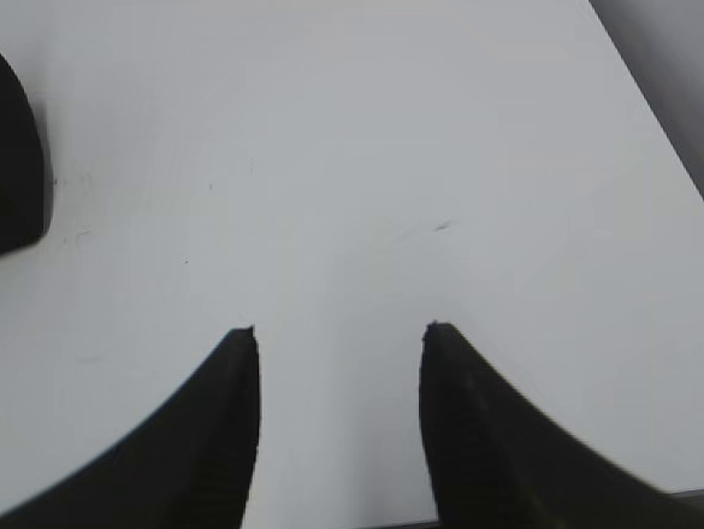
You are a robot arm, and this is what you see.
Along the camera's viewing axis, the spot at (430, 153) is 41 centimeters out.
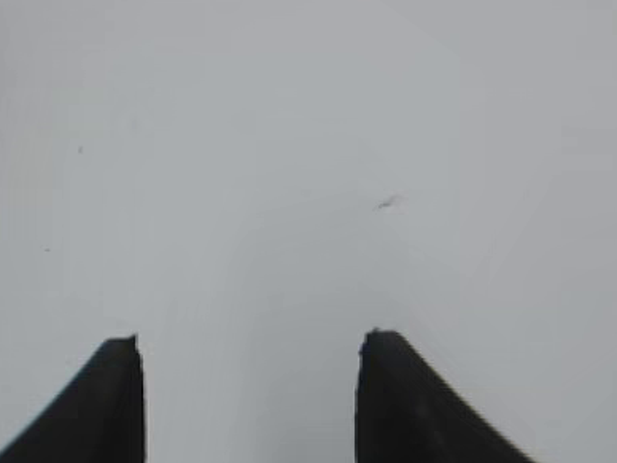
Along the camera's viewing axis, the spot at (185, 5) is 46 centimeters out.
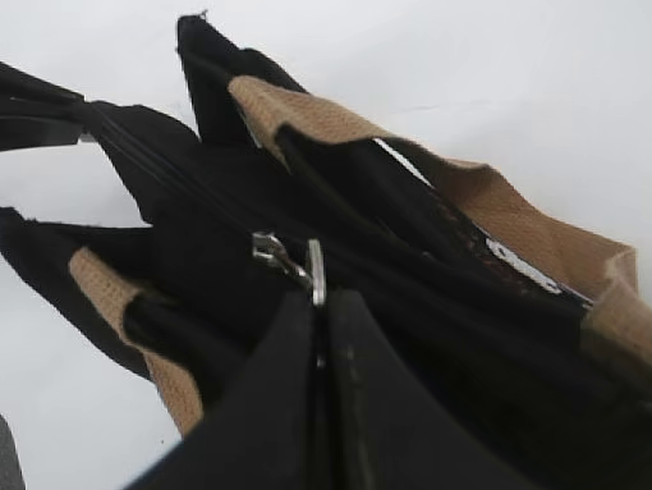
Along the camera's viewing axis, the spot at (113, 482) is 35 centimeters out.
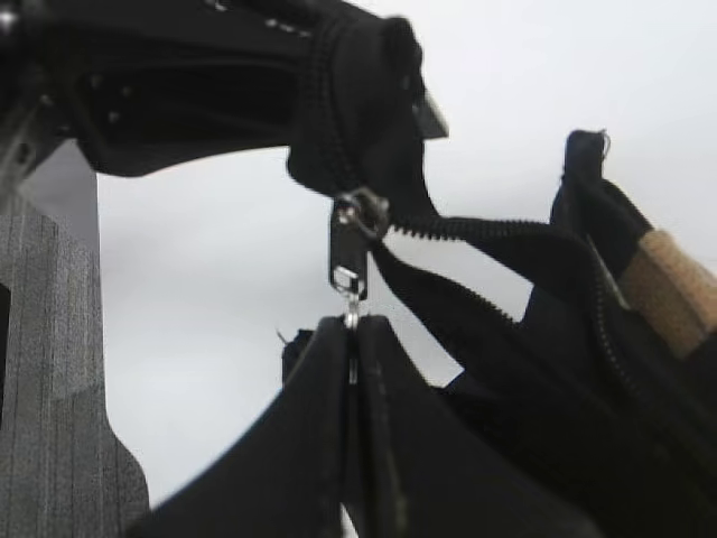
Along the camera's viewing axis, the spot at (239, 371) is 34 centimeters out.
